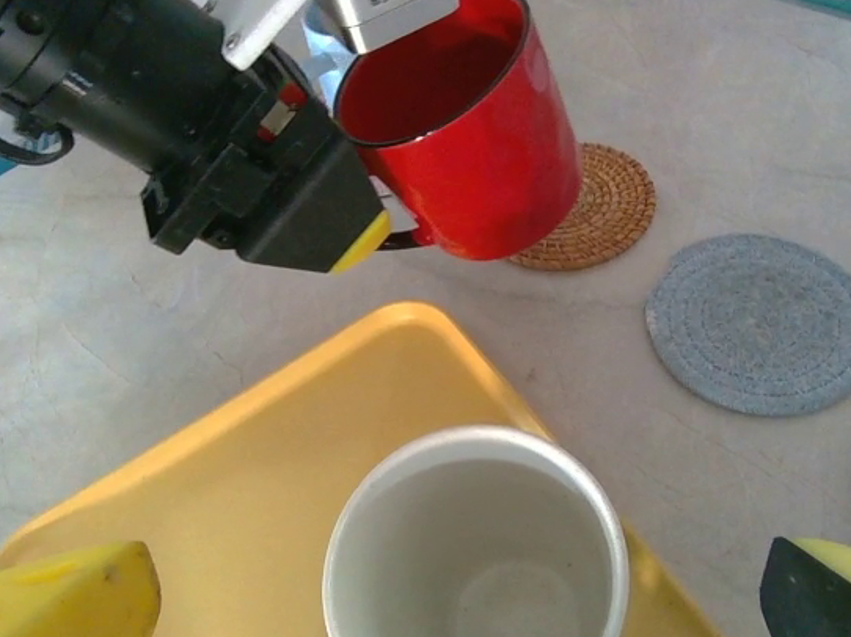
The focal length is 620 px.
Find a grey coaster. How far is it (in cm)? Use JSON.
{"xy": [760, 320], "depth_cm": 30.1}
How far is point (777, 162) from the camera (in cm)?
36.5
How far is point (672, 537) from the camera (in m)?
0.258
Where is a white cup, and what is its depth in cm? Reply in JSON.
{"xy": [474, 589], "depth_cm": 25.2}
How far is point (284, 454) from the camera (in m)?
0.317
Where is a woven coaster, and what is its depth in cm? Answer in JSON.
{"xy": [603, 214], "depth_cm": 36.4}
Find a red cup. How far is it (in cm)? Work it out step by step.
Pixel: (467, 118)
Edges: (388, 188), (553, 79)
Span in the image = sqrt((553 - 388)**2 + (188 - 79)**2) = 198 px
Real span ~ 7.6 cm
Distance from the camera = focal length * real span / span in the image = 620 * 7.6 / 198 = 23.8 cm
